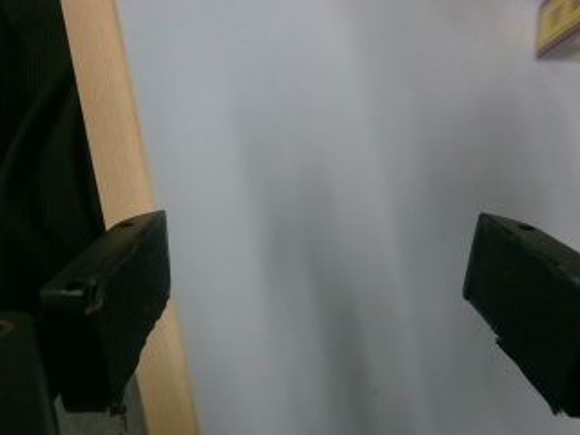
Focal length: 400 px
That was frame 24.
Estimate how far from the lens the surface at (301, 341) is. 17.2 centimeters
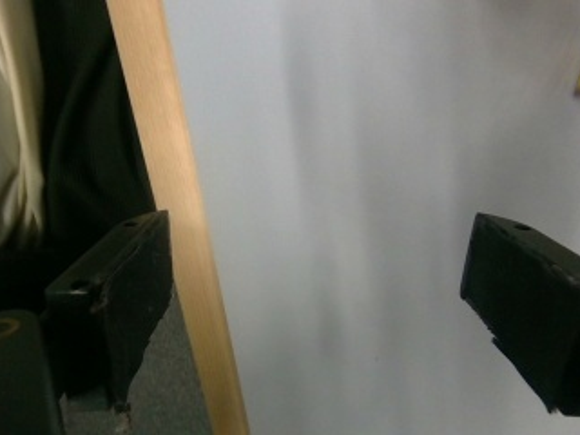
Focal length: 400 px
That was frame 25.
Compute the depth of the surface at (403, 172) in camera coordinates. 18.5 centimeters
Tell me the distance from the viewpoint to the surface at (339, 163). 18.7 centimeters
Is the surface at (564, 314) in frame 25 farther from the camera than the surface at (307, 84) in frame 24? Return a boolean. false
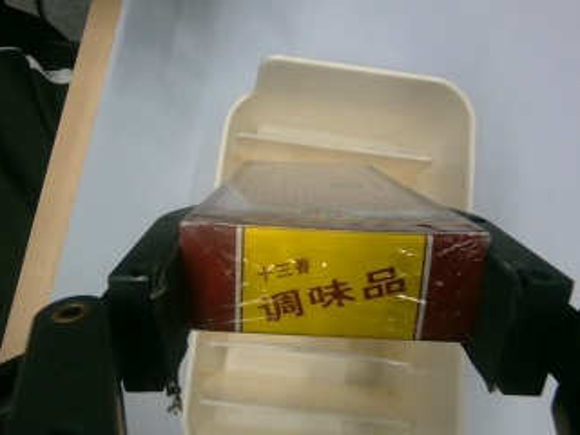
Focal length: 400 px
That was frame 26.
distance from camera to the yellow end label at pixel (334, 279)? 7.1 centimeters
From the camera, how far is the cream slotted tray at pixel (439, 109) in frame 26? 23.7 centimeters
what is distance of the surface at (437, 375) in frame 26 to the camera 21.6 centimeters
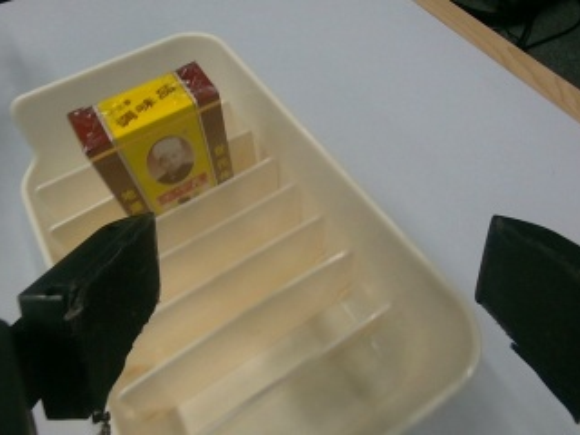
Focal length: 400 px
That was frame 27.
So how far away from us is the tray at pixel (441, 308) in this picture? 16.0 centimeters
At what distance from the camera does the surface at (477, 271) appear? 26.0 centimeters
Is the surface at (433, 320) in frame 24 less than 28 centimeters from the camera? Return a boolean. true
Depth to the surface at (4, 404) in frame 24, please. 4.7 centimeters
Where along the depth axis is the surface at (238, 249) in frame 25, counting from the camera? 20.5 centimeters
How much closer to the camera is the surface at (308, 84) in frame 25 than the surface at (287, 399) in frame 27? 4.0 centimeters
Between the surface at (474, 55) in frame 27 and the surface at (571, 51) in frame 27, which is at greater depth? the surface at (571, 51) in frame 27
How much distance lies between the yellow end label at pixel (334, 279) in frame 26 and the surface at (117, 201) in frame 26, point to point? 26.2 centimeters
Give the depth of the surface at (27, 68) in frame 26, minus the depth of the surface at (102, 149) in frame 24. 15.9 centimeters
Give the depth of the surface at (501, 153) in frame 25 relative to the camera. 17.8 centimeters
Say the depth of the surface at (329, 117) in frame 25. 18.1 centimeters
